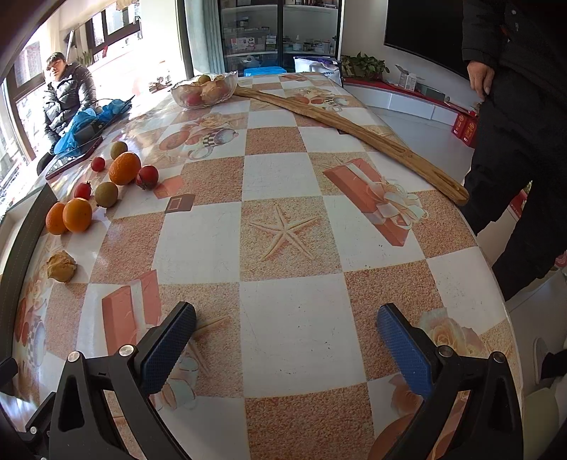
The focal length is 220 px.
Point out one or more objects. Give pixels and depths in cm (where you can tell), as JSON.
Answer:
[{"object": "papery husked fruit", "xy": [61, 265]}, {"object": "long wooden strip", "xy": [354, 132], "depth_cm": 21.9}]

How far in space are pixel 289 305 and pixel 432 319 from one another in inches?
3.51

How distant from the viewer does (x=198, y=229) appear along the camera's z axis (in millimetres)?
147

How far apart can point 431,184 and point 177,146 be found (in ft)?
0.93

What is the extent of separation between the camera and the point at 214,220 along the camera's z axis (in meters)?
0.15

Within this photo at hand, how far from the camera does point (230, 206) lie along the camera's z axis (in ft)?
0.52

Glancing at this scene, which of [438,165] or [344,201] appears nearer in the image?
[344,201]

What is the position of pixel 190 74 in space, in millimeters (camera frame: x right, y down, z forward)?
(-629, -1104, 1030)

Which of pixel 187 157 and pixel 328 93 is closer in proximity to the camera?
pixel 187 157

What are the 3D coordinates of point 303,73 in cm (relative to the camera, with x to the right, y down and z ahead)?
(4.6, -45.2, 45.7)

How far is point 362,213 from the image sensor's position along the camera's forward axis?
156 millimetres

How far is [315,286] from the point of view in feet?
0.40

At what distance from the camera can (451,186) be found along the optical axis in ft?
0.53

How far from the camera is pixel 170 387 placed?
85 millimetres

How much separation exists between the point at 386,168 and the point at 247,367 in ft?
0.66

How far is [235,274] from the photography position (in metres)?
0.13

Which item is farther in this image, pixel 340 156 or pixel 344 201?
pixel 340 156

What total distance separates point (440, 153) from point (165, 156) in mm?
1874
